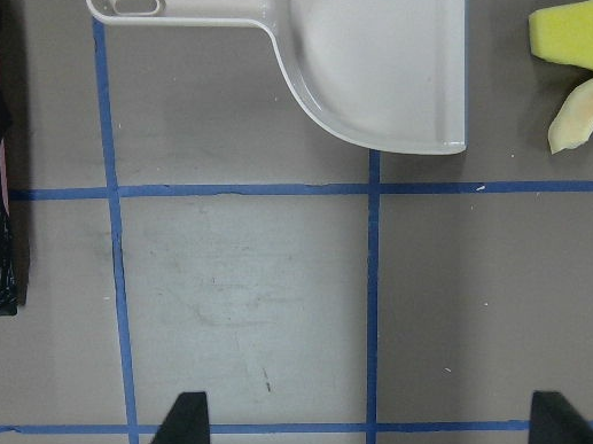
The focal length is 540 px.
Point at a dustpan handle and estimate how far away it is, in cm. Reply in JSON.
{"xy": [188, 14], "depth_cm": 38.7}
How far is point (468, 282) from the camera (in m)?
0.503
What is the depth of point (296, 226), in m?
0.492
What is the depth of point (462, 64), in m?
0.462
